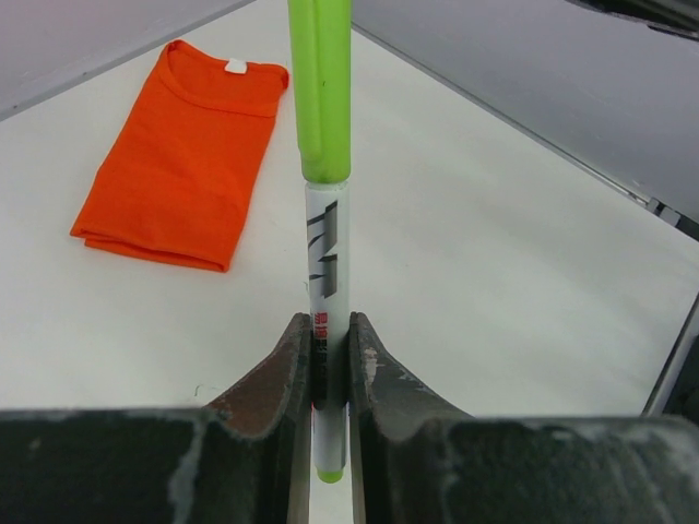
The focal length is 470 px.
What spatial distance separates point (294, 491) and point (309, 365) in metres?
0.038

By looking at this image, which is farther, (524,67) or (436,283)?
(524,67)

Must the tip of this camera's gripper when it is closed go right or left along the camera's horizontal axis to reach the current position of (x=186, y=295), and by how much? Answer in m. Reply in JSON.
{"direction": "left", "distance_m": 0.146}

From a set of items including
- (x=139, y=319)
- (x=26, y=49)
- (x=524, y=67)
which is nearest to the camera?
(x=139, y=319)

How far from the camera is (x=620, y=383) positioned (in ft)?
1.462

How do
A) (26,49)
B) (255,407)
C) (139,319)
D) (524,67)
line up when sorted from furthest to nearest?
(524,67)
(26,49)
(139,319)
(255,407)

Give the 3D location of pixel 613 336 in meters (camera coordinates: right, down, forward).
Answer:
(0.262, 0.074, 0.472)

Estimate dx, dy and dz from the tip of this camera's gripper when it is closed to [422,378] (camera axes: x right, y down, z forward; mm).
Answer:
(70, 85, 273)

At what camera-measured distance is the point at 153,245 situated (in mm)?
438

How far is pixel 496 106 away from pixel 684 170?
260mm

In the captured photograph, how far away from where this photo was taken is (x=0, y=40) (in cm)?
49.5

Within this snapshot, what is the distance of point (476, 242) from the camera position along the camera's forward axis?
1.677 ft

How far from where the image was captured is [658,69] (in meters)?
0.550

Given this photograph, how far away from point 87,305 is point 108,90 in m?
0.293

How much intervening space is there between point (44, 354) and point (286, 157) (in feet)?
1.017

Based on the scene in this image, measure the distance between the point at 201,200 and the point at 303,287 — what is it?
13.8cm

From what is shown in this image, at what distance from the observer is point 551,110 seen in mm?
663

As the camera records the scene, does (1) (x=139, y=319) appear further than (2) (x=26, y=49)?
No

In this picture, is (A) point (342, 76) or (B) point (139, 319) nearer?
(A) point (342, 76)

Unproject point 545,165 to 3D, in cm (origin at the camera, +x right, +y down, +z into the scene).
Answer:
(24.3, -12.0, 59.1)

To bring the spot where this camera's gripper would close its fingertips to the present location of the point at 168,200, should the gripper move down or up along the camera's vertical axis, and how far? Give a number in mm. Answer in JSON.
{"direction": "up", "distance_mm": 81}

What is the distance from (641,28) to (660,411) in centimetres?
41.4

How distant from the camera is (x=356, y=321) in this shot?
0.132 meters

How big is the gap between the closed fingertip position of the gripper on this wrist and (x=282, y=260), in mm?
324

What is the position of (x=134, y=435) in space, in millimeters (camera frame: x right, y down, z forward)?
(-16, 13, 34)

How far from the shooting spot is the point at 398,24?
2.407 ft

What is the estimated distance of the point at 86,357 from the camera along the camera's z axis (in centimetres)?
39.1
